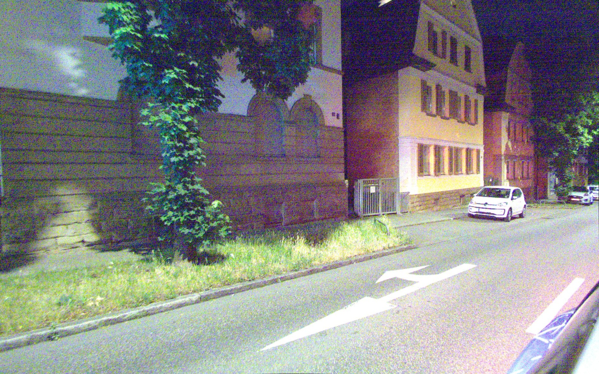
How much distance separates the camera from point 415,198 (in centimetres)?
1476

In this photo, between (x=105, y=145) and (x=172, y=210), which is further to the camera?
(x=105, y=145)

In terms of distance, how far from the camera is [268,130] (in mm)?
9476

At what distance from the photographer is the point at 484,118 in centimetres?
2393

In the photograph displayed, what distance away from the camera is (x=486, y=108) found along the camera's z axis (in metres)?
23.5

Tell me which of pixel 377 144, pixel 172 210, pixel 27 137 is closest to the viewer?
pixel 172 210

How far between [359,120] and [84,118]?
1325cm

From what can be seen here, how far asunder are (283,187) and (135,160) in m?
4.23

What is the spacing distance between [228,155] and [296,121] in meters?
2.65

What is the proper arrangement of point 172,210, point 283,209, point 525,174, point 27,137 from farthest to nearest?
point 525,174 → point 283,209 → point 27,137 → point 172,210

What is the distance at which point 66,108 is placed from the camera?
6113 mm

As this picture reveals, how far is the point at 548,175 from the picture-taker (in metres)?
33.0

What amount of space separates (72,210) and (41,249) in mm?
840

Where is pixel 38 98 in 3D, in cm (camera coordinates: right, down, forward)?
(-486, -155, 586)

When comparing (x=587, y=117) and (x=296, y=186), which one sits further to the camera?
(x=587, y=117)

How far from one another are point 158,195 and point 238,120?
415 cm

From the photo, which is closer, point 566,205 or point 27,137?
point 27,137

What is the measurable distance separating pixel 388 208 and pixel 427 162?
4464mm

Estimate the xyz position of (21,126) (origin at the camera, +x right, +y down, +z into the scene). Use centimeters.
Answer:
(-503, -101, 568)

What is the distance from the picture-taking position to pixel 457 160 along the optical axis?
1767 cm

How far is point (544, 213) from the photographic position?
637 inches

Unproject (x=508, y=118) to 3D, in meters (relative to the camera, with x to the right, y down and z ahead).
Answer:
(16.14, -4.72, 23.53)

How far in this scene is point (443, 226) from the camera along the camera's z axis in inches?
432
